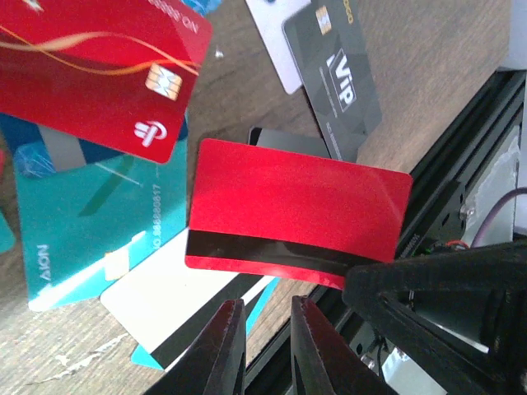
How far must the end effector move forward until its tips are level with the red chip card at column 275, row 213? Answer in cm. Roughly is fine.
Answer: About 5 centimetres.
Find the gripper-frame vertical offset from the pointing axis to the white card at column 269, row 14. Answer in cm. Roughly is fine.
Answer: In gripper coordinates, the vertical correction needed to align with the white card at column 269, row 14 is 9 centimetres up.
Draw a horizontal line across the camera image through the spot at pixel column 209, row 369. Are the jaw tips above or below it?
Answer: In the camera image, the jaw tips are above the spot at pixel column 209, row 369.
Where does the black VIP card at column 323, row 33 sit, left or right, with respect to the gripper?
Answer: For the black VIP card at column 323, row 33, it's right.
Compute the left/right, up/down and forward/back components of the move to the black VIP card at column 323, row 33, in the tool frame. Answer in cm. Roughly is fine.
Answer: It's 3 centimetres right, 8 centimetres up and 11 centimetres forward in the gripper's frame.
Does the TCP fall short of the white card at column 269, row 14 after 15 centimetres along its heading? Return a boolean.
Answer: false
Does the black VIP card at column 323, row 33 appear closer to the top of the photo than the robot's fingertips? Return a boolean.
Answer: True.
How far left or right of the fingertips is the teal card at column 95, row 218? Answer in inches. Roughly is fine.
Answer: My estimate is 2 inches left.
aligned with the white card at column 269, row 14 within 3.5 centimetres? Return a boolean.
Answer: false
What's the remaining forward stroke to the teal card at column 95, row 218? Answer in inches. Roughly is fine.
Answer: That'd be 1 inch.
